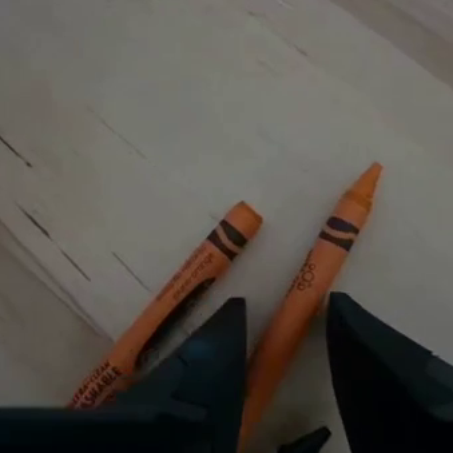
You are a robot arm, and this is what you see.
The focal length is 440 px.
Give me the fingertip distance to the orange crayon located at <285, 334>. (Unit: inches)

0.5 in.

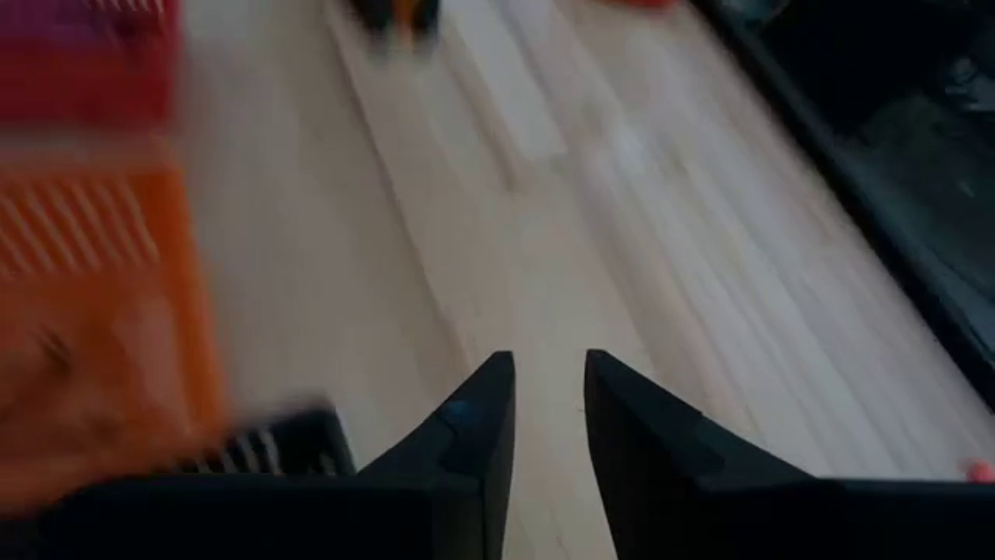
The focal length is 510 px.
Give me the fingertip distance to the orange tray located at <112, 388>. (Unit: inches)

7.4 in.

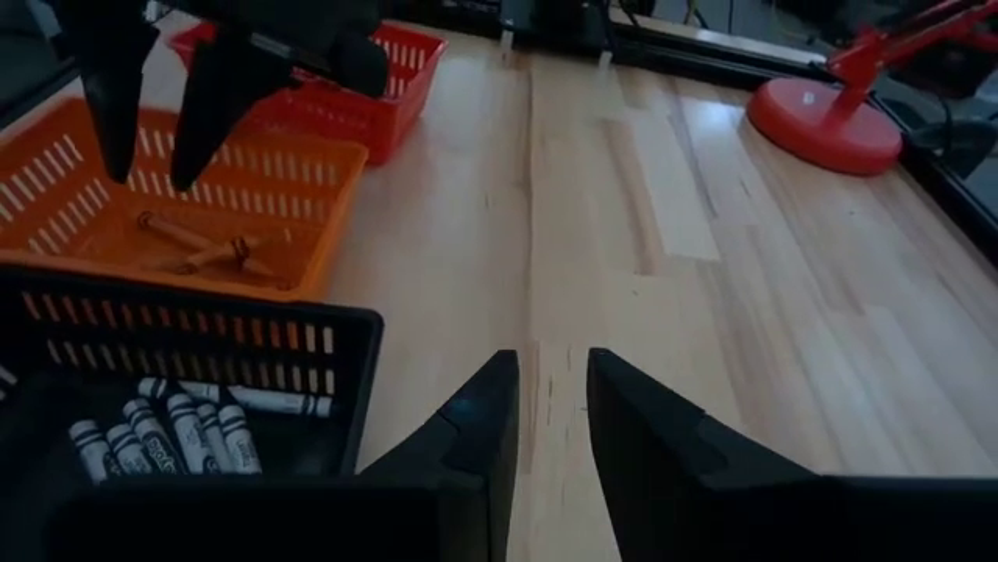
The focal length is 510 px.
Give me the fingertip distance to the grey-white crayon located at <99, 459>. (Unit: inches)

7.2 in.

